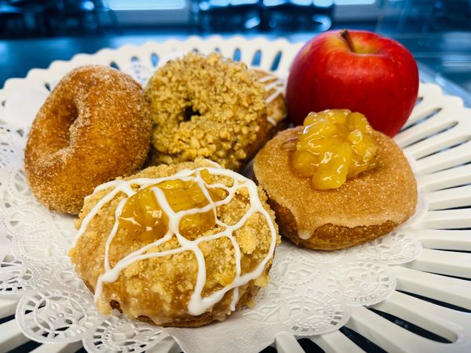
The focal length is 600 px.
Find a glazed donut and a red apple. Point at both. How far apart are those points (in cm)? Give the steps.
Glazed donut: pixel (179, 264), depth: about 24.3 cm
Red apple: pixel (354, 78), depth: about 33.7 cm
Gap in the image plane: about 12.8 cm
Depth gap = 33.7 - 24.3 = 9.4 cm
Distance = sqrt(gap in the image plane^2 + depth gap^2) = sqrt(12.8^2 + 9.4^2) = 15.9 cm
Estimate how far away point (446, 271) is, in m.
0.280
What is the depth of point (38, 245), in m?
0.289
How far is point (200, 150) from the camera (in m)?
0.307
